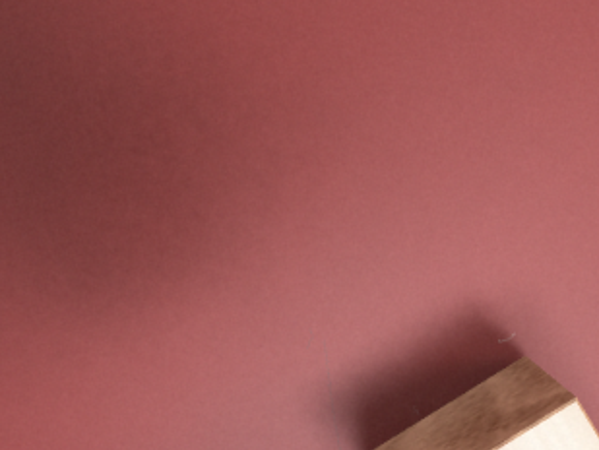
So how far is pixel column 154, row 82 from pixel column 425, row 272 (mm)? Answer: 73 mm
I need to know: is pixel column 316, row 435 over 100 mm from the camera? Reply YES or NO. Answer: YES
What distance is there between pixel column 355, row 419 and pixel column 282, row 340 (mm)? Answer: 25 mm
Find the distance between pixel column 355, row 419 and the camera. Measure in mm. Answer: 246 mm
Looking at this photo, what's the depth of pixel column 425, row 272 (mm)? Answer: 244 mm
What distance is pixel column 282, row 340 from the camera at (mm)? Answer: 244 mm
How far away does pixel column 154, row 82 sit from the point where this was shot (mm)? Answer: 240 mm
Pixel column 150, row 64 closer than 100 mm to the lens? Reply YES or NO. Answer: NO
